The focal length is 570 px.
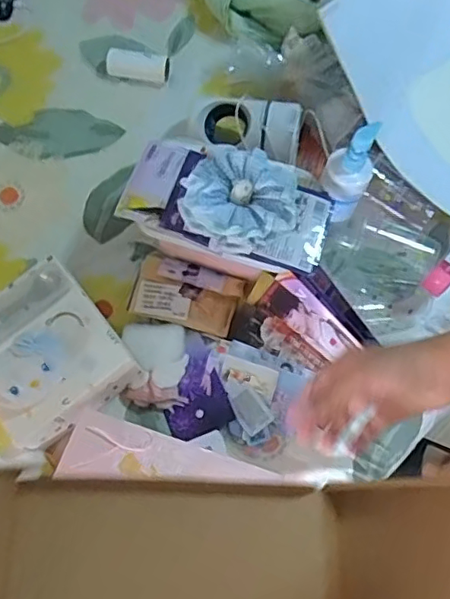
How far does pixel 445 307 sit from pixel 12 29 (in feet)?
2.891

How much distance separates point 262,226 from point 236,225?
32 mm

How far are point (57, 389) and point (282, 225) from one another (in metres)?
0.360

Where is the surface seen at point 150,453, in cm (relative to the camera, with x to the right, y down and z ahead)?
(-9.5, 19.8, 71.8)

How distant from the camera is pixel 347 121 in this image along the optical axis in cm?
90.0

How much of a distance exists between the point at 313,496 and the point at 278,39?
0.828 meters

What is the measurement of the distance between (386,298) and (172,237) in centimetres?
35.0

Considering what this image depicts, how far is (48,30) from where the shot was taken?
1037mm

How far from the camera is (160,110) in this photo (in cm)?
100.2

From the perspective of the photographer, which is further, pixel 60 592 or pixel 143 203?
pixel 143 203

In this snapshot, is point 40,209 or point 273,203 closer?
point 273,203

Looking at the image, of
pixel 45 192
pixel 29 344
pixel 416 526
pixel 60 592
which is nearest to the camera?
pixel 60 592

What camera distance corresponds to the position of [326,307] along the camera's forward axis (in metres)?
0.787

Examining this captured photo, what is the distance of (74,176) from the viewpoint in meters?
0.960

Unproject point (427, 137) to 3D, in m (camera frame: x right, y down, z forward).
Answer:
(0.320, -0.253, 0.911)

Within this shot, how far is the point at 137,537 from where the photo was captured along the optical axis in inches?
17.95

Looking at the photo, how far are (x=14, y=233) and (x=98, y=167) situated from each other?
17.6 cm

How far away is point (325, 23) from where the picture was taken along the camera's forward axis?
82.4 cm

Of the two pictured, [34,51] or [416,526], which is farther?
[34,51]

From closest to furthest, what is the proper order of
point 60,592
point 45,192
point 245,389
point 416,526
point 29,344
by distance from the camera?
point 60,592 → point 416,526 → point 29,344 → point 245,389 → point 45,192

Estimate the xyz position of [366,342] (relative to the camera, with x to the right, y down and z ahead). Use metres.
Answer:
(0.194, 0.060, 0.775)

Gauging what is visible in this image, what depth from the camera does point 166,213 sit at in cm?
73.9

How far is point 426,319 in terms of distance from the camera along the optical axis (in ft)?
2.846
